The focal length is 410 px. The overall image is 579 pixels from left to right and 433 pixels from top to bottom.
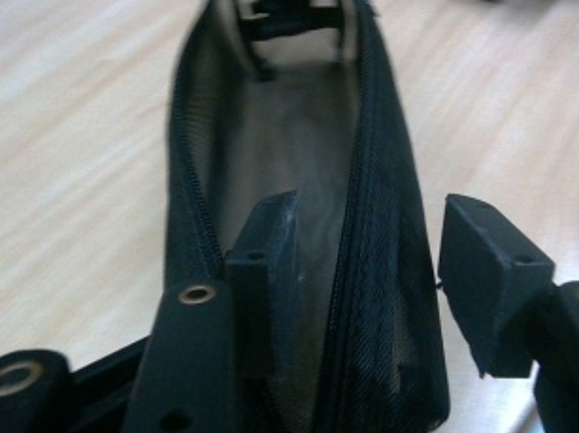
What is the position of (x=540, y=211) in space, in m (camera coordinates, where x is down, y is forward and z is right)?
(-0.002, 0.168, 0.110)

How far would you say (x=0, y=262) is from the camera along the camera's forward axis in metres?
0.197

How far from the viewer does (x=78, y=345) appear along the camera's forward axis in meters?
0.170

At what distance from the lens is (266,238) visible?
83mm

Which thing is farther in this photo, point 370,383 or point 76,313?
point 76,313

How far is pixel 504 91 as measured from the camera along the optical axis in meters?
0.207

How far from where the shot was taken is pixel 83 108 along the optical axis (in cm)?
24.7

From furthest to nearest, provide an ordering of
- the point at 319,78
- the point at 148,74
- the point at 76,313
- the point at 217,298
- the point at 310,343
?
1. the point at 148,74
2. the point at 319,78
3. the point at 76,313
4. the point at 310,343
5. the point at 217,298

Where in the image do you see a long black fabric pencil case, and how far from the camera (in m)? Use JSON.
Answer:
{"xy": [312, 149], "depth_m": 0.203}

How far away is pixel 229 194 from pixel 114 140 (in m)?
0.084

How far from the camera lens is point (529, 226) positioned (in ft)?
0.540

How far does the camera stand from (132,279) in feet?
0.596

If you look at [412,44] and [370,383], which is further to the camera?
[412,44]

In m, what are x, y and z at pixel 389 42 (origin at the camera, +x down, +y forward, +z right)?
(-0.105, 0.241, 0.060)

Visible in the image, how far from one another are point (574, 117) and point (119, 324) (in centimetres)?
23.2

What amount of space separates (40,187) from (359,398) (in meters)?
0.206

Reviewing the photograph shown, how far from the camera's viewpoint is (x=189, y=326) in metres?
0.065

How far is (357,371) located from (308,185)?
126mm
